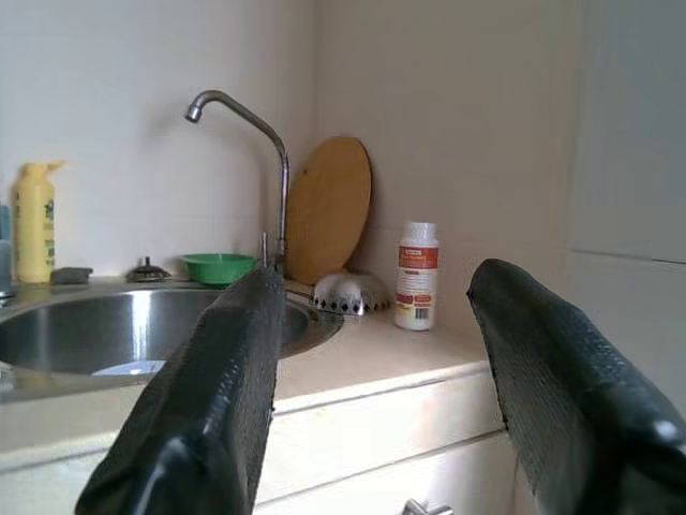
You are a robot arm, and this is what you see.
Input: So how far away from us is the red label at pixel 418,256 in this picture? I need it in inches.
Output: Roughly 20.6 inches from the viewpoint.
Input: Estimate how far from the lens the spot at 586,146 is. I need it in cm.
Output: I'd say 40.0 centimeters.
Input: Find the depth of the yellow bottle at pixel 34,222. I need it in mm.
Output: About 665 millimeters from the camera.
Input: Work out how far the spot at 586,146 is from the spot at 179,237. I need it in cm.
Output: They're about 68.9 centimeters apart.
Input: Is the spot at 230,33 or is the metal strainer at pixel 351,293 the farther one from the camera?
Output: My answer is the spot at 230,33.
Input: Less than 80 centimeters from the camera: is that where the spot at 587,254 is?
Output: Yes.
